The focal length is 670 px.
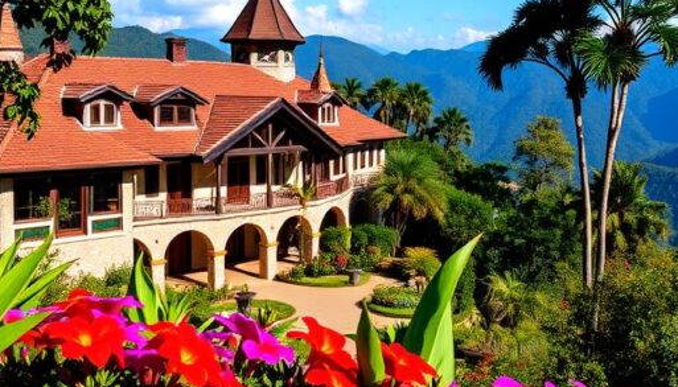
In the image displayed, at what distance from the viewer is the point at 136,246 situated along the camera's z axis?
24208 millimetres

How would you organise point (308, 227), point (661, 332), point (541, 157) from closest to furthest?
point (661, 332) → point (308, 227) → point (541, 157)

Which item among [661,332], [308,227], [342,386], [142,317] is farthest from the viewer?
[308,227]

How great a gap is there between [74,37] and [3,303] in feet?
113

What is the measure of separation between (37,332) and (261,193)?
82.7 ft

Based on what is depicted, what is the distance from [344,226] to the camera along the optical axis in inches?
1182

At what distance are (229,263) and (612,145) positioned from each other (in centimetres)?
1740

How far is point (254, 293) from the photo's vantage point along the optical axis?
24212 millimetres

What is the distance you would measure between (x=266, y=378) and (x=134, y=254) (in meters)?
22.0

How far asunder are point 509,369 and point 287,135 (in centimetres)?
1712

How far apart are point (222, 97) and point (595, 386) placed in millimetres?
19940

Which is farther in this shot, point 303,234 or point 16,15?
point 303,234

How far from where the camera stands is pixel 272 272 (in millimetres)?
26973

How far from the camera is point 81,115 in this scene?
2226 centimetres

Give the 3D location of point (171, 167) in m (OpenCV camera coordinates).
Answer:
(-6.09, -1.00, 24.77)

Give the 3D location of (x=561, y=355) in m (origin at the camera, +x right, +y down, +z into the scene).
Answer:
(3.85, 2.79, 11.84)

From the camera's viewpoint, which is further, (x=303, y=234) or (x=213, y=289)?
(x=303, y=234)

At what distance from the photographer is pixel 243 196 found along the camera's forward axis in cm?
2671

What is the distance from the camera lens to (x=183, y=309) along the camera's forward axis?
309 cm

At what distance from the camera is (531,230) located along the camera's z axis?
27994 mm

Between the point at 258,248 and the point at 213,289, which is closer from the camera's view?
the point at 213,289

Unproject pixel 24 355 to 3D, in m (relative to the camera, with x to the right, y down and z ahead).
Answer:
(-1.07, 0.55, 2.39)

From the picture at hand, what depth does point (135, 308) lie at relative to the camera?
277cm
